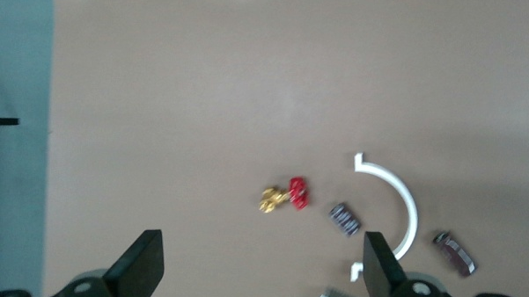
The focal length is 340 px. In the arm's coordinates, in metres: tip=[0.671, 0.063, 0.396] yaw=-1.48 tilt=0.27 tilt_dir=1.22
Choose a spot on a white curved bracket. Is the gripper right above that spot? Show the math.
White curved bracket: pixel (363, 166)
Spot straight below the gripper: (339, 165)
Offset right in the picture ≈ 0.038 m
Offset up in the picture ≈ 0.000 m
Picture right, in the arm's axes = (cos(yaw), sin(yaw)) = (cos(-1.48), sin(-1.48)) = (0.091, -0.996)
Picture up, in the arm's axes = (-sin(yaw), cos(yaw)) = (0.996, 0.091)
Move = offset right · picture right + offset up · picture up = 0.038 · (0.091, -0.996) + 0.000 · (0.996, 0.091) = (0.003, -0.038) m
Target = tip + move = (0.671, 0.063) + (0.003, -0.038) = (0.674, 0.025) m
Length of the move = √(0.003² + (-0.038)²) = 0.038 m
Lined up (within 0.02 m)? 0.038 ≥ 0.02, so no
